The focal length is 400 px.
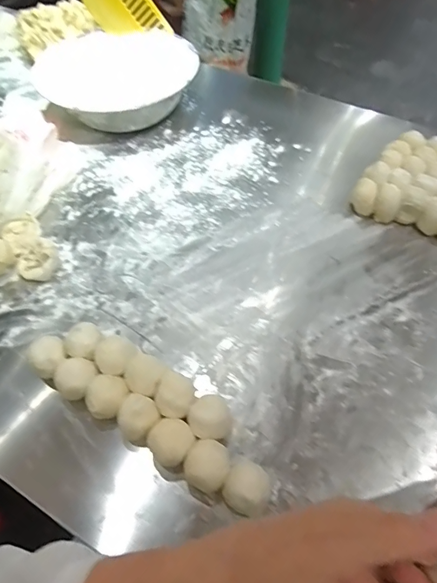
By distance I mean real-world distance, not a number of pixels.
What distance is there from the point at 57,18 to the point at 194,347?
0.796 metres

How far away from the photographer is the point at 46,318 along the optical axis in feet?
1.676

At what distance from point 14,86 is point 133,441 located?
790mm

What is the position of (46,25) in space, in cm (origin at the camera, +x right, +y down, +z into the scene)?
(-35.7, -55.2, 83.7)

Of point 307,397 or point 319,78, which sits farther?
point 319,78

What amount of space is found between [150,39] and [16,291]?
0.538m

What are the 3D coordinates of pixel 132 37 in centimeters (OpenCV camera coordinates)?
(-16.2, -47.6, 75.7)

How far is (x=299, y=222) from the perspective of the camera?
59.5 cm

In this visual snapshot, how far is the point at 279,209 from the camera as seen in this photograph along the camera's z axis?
61.0 centimetres

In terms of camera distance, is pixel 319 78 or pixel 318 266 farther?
pixel 319 78

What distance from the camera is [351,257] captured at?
0.557 m

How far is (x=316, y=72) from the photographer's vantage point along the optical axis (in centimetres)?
222.5

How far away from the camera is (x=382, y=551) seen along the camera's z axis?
7.23 inches

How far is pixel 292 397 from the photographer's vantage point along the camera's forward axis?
0.450 meters

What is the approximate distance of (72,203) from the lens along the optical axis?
62.9 cm

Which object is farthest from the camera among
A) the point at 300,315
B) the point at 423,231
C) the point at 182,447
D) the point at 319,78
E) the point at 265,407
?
the point at 319,78

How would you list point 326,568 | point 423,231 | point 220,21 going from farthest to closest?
1. point 220,21
2. point 423,231
3. point 326,568

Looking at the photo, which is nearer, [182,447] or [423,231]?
[182,447]

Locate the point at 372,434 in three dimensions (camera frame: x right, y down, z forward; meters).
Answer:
(0.162, 0.151, 0.425)

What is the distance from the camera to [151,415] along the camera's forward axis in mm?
400

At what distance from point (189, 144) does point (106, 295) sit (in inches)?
13.12

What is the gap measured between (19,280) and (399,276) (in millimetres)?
510

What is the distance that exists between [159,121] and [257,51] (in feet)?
5.221
